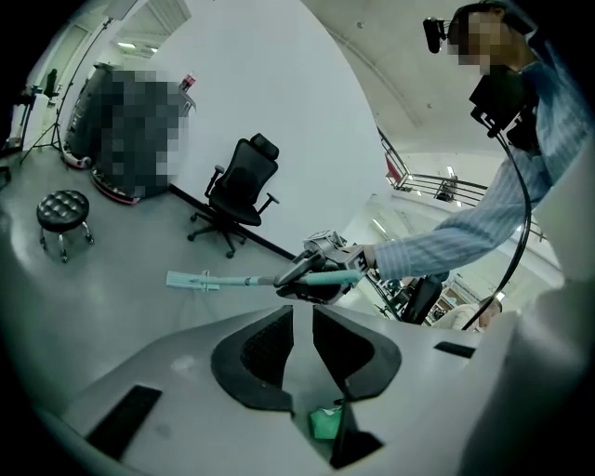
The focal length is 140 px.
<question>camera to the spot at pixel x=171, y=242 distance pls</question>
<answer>Somewhere near 35.3 in.</answer>
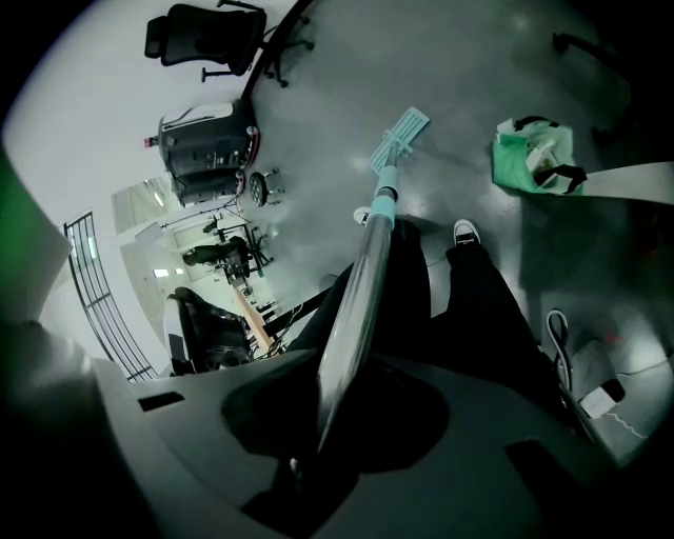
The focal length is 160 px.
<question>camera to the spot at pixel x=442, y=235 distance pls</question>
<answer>Somewhere near 25.2 in.</answer>
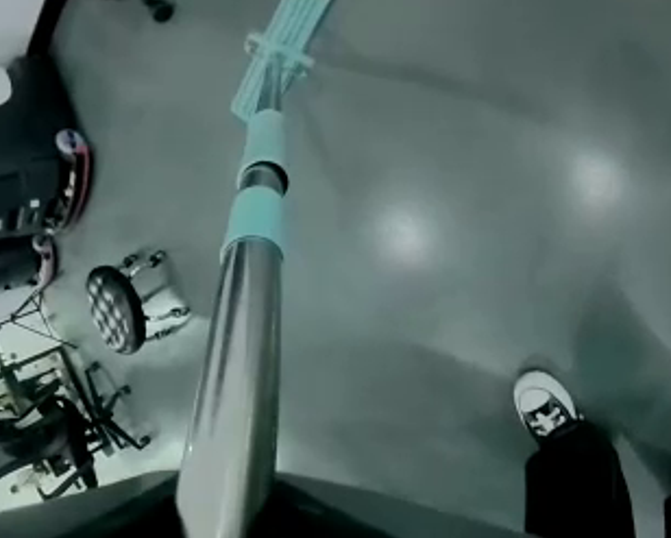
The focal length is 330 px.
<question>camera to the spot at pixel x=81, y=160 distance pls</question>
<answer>Somewhere near 40.2 in.</answer>
